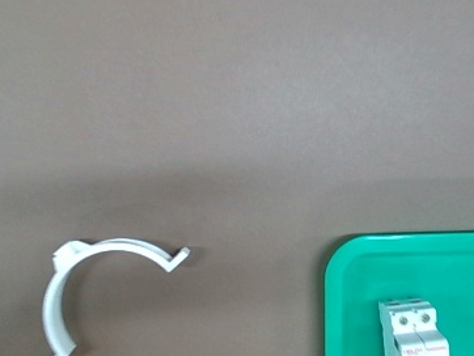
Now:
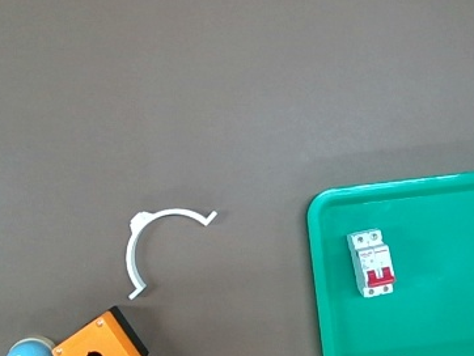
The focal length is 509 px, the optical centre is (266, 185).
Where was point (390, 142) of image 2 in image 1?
[462, 167]
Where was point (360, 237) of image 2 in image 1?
[404, 317]
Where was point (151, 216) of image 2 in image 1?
[87, 249]
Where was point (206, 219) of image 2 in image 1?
[171, 261]
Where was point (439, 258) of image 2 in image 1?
out of view
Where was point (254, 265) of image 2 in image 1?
[238, 330]
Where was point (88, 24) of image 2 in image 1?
out of view
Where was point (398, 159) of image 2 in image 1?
[470, 194]
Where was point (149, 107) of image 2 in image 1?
[97, 79]
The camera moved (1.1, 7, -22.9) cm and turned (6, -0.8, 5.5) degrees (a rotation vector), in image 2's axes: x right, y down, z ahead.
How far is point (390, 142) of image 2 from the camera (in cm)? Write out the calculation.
In image 1: (462, 167)
Lens distortion: small
Without the rotation = (462, 167) rotated by (-6, 0.8, -5.5) degrees = (470, 201)
Disparity in x = 470 - 390 = 80 px
Pixels from centre = 470 - 266 = 204 px
Depth = (focal length * move right - pixels from centre * move ahead) / disparity = (509 * 1.1 - 204 * (-22.9)) / 80 = (559.9 - (-4671.6)) / 80 = 5231.5 / 80 = 65.4 cm
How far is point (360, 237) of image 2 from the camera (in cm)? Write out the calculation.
In image 1: (404, 317)
Lens distortion: small
Without the rotation = (404, 317) rotated by (-6, 0.8, -5.5) degrees = (431, 361)
Disparity in y = 361 - 237 = 124 px
Pixels from centre = 361 - 185 = 176 px
Depth = (focal length * move down - pixels from centre * move ahead) / disparity = (509 * 7 - 176 * (-22.9)) / 124 = (3563 - (-4030.4)) / 124 = 7593.4 / 124 = 61.2 cm
